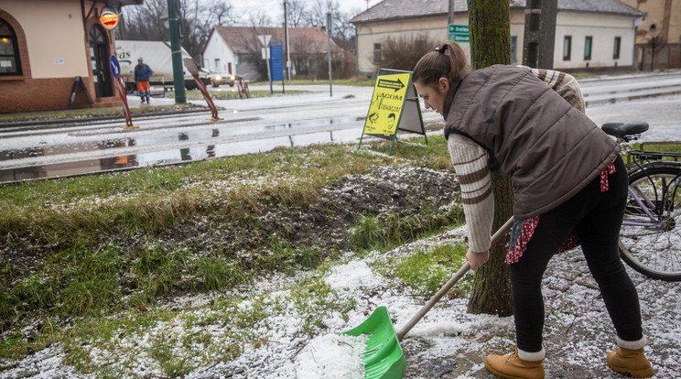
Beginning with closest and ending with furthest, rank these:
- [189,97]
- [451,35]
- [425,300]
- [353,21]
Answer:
[425,300] → [451,35] → [189,97] → [353,21]

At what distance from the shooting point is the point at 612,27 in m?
38.7

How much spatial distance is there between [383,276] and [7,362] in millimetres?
2642

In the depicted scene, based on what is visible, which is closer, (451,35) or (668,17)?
(451,35)

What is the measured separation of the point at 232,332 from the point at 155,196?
260 cm

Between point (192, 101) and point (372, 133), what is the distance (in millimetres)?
15133

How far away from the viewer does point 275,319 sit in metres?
3.49

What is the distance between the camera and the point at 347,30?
74.9 meters

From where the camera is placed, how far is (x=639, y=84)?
76.8 feet

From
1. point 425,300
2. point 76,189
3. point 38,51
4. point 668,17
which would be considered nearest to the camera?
point 425,300

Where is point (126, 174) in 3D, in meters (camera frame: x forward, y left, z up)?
(6.68, 2.78, 0.20)

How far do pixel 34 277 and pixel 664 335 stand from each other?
4.60m

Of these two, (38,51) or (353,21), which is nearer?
(38,51)

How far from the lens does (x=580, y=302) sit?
3.38 m

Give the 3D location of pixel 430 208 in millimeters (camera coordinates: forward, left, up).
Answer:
(6168, -1081, -225)

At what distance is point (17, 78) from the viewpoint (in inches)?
677

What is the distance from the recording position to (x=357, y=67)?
3772 centimetres

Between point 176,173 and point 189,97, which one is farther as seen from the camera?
point 189,97

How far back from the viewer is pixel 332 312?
3541 mm

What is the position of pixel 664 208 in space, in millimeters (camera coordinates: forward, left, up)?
(3807, -2394, -139)

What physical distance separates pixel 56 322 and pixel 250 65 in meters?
50.1

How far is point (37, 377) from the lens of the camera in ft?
9.91

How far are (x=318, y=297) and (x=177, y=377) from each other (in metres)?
1.17
